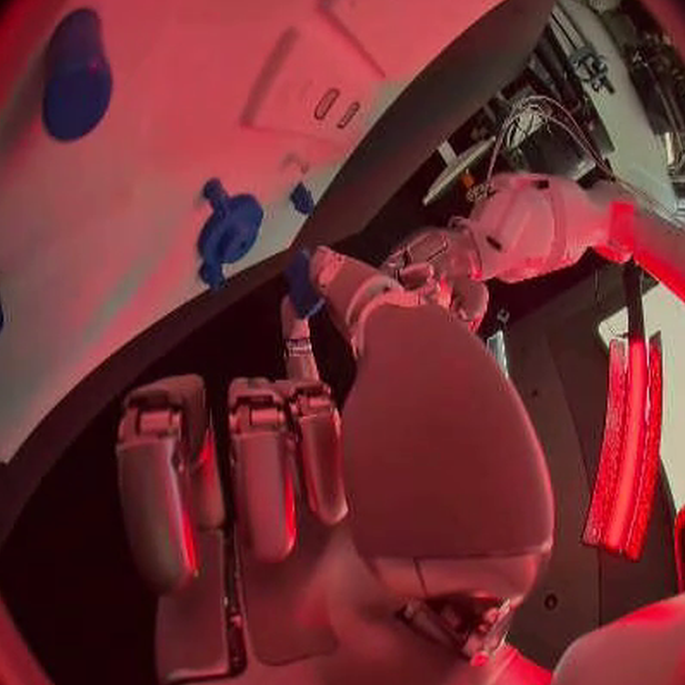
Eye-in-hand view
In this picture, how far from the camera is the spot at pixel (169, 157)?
About 3in from the camera.
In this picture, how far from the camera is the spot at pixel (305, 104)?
About 5in from the camera.
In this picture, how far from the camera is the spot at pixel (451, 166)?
About 48in from the camera.
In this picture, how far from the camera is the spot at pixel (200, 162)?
About 4in from the camera.
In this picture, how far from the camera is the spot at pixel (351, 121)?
About 7in from the camera.
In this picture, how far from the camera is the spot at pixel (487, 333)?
About 106in from the camera.
